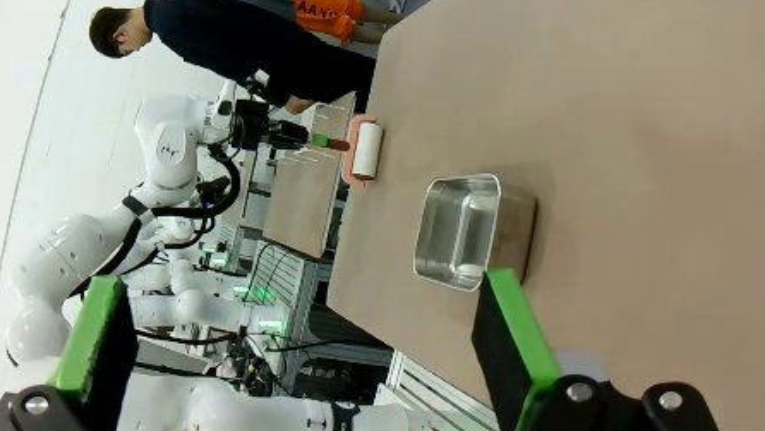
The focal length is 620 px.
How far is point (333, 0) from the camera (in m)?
3.30
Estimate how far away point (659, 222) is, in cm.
45.7
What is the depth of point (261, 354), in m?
2.11
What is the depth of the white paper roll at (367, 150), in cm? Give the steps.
True span ~ 10.6 cm
Edge pixels: (362, 179), (372, 123)
Apparent span = sqrt((372 - 362)**2 + (179 - 123)**2) = 57 px
Distance = focal length * true span / apparent span = 620 * 10.6 / 57 = 115.3 cm
